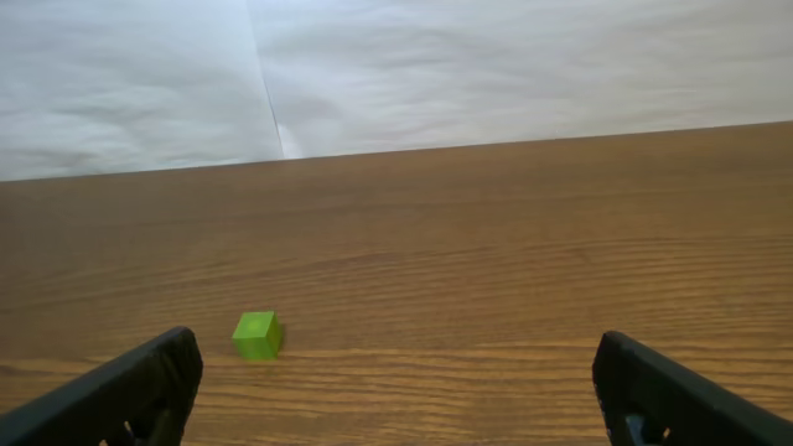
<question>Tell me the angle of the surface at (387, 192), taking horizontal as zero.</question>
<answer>0 degrees</answer>
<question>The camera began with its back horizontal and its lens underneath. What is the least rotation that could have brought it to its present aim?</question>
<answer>57 degrees</answer>
